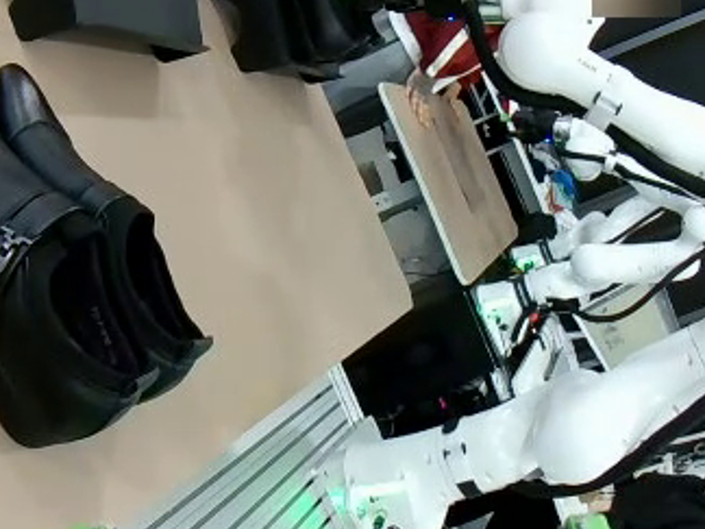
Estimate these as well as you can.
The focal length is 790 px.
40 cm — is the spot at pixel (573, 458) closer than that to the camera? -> no
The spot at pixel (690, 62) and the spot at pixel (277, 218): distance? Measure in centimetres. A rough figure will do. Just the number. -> 409
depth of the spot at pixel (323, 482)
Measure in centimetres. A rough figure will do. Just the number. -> 105
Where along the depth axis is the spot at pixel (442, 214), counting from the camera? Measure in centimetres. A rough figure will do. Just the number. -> 218
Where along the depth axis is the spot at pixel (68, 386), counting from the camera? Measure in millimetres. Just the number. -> 437
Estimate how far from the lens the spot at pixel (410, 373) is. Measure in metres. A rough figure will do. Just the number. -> 2.25
